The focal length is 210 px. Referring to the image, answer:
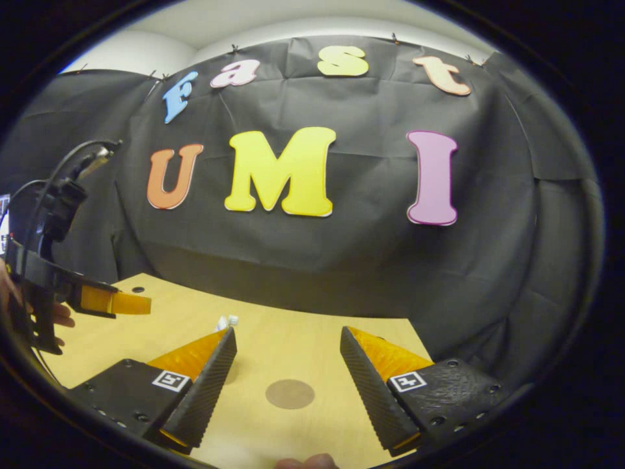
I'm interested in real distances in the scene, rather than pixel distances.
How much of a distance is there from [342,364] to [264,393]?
192 millimetres

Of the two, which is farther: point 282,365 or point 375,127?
point 375,127

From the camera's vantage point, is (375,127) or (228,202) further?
(228,202)

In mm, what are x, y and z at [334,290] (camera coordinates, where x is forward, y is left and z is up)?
(610, -70, -189)

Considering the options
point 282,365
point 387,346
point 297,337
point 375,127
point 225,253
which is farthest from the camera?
point 225,253

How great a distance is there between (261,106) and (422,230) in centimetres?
71.2

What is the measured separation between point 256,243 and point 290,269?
13.9 cm

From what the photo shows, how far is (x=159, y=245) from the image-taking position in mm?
670

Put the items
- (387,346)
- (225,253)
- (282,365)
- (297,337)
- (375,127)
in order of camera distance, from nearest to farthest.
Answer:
(387,346)
(282,365)
(297,337)
(375,127)
(225,253)

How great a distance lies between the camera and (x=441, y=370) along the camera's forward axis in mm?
64

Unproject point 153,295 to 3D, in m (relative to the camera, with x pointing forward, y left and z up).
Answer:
(0.527, 0.531, -0.231)

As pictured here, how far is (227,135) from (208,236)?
1.383ft

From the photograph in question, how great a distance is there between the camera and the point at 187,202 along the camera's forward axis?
2.159ft

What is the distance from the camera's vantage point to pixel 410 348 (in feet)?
1.435

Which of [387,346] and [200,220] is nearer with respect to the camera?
[387,346]

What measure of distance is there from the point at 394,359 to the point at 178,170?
889 millimetres

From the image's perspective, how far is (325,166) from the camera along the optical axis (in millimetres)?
590

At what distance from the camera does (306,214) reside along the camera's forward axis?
60.9 cm

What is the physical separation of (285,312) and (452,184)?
665mm

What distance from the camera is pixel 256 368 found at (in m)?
0.340

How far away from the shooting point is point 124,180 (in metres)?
0.721

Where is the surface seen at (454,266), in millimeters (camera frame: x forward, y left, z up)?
(524, -436, -103)

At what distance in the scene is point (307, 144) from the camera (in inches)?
23.45
